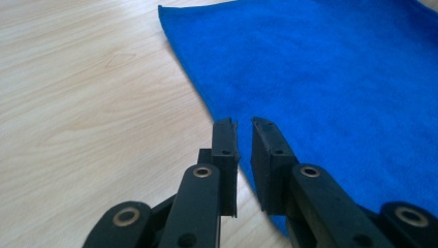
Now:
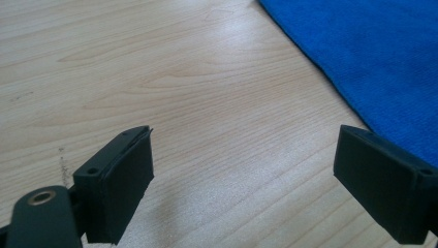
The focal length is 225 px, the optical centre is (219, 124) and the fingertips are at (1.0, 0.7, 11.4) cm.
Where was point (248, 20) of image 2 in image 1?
[148, 61]
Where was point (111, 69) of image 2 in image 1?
[6, 132]
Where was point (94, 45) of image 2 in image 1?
out of view
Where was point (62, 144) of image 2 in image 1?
out of view
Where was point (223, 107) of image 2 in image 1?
[119, 155]
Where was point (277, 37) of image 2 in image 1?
[174, 76]
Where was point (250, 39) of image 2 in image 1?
[149, 81]
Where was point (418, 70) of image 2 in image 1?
[291, 100]
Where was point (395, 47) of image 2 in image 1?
[277, 78]
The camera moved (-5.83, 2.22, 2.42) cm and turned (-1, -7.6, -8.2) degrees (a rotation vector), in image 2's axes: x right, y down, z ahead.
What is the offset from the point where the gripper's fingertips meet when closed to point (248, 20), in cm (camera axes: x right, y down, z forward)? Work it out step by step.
Same point in image 1: (148, 61)
Lens distortion: small
With the camera's turn undone = (148, 61) rotated by (1, 7.6, 8.2) degrees = (189, 51)
Disparity in x = 189 - 248 = -59 px
Pixels from centre = 189 - 219 = -30 px
Depth = (focal length · move right - pixels from centre · move ahead) / disparity = (225 · (-5.83) - (-30) · 2.42) / (-59) = (-1311.75 - (-72.6)) / (-59) = -1239.15 / (-59) = 21.0 cm
Right of the camera = (x - centre x) · depth / focal length = (248 - 219) · 21.0 / 225 = 2.7 cm
Down from the camera = (y - centre y) · depth / focal length = (20 - 124) · 21.0 / 225 = -9.7 cm
From the fingertips = (right, down, depth) - fingertips = (2.7, -9.7, 21.0) - (1.0, 0.7, 11.4) = (1.7, -10.4, 9.6) cm
Between the fingers? no
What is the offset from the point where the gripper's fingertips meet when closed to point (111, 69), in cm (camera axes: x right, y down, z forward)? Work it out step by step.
Same point in image 1: (6, 132)
Lens distortion: small
With the camera's turn undone = (6, 132) rotated by (1, 7.6, 8.2) degrees = (58, 102)
Disparity in x = 58 - 111 = -53 px
Pixels from centre = 58 - 219 = -161 px
Depth = (focal length · move right - pixels from centre · move ahead) / disparity = (225 · (-5.83) - (-161) · 2.42) / (-53) = (-1311.75 - (-389.62)) / (-53) = -922.13 / (-53) = 17.4 cm
Right of the camera = (x - centre x) · depth / focal length = (111 - 219) · 17.4 / 225 = -8.4 cm
Down from the camera = (y - centre y) · depth / focal length = (69 - 124) · 17.4 / 225 = -4.3 cm
From the fingertips = (right, down, depth) - fingertips = (-8.4, -4.3, 17.4) - (1.0, 0.7, 11.4) = (-9.4, -5.0, 6.0) cm
Between the fingers? no
